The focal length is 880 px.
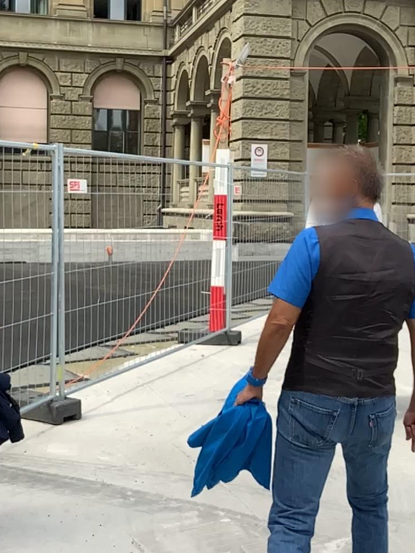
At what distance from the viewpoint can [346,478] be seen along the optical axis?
3021 millimetres

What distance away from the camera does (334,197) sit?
2.92m

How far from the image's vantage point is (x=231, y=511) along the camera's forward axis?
443 centimetres

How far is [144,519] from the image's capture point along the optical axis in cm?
433

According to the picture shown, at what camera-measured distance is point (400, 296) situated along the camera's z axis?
2837mm

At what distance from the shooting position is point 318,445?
284 cm

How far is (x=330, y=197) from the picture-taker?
2.92 metres

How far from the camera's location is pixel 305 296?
2834mm

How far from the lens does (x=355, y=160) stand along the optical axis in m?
2.93
